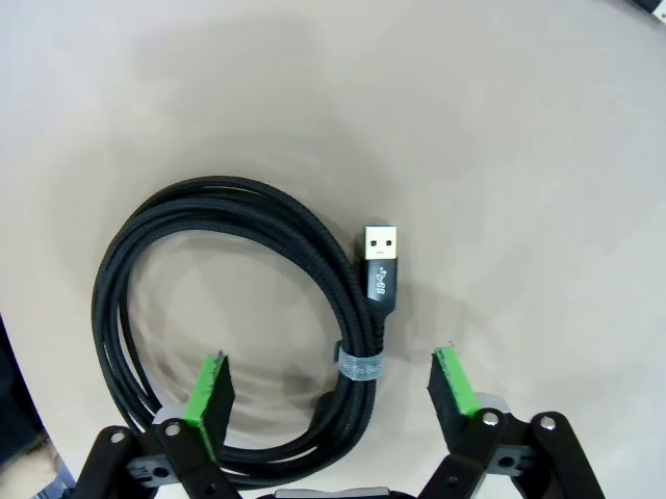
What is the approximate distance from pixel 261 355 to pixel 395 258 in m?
0.078

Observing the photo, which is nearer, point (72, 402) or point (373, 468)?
point (373, 468)

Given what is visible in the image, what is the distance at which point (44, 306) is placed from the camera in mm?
189

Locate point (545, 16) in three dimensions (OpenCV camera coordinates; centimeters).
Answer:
(8.2, -9.3, 10.8)

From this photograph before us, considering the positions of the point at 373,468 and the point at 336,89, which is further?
the point at 373,468

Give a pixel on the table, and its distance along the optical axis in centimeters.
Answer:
(500, 134), 12.6 centimeters

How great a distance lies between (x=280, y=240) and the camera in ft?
0.450

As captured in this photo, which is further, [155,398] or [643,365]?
[155,398]

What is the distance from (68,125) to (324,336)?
166 millimetres

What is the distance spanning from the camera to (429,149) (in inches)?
5.21

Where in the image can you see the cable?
(234, 198)

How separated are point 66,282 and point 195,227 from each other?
108mm

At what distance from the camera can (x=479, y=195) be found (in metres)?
0.134

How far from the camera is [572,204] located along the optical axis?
0.129 metres

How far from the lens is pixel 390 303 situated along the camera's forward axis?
0.142 m

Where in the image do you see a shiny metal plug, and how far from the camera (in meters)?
(380, 240), 0.140 meters

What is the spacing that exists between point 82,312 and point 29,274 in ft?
0.172

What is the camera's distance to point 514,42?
11.4cm

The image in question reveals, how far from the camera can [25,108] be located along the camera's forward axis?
5.98 inches

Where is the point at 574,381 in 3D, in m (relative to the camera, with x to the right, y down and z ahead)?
(0.118, 0.061, 0.151)
